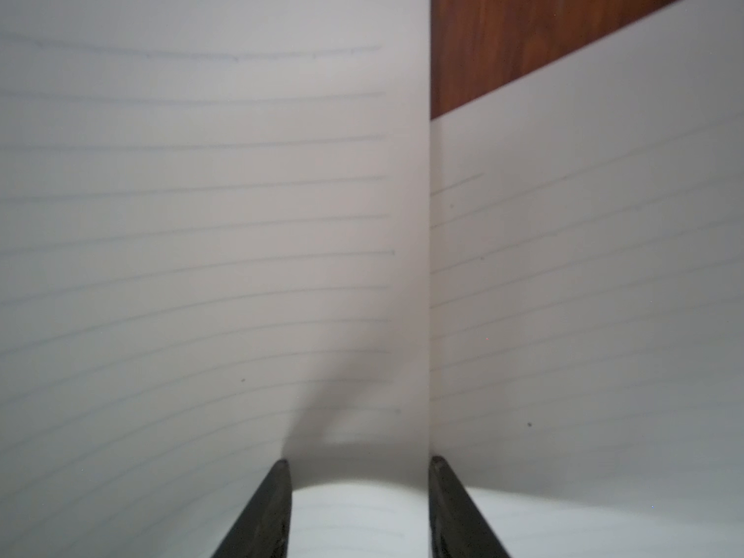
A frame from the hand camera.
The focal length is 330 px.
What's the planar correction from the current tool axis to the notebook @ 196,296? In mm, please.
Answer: 44 millimetres left and 49 millimetres up
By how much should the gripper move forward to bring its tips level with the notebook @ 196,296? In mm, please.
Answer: ~12 millimetres
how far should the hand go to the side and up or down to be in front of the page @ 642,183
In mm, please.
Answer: 57 millimetres right and 76 millimetres up
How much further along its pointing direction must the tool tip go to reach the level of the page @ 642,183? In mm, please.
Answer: ~9 millimetres
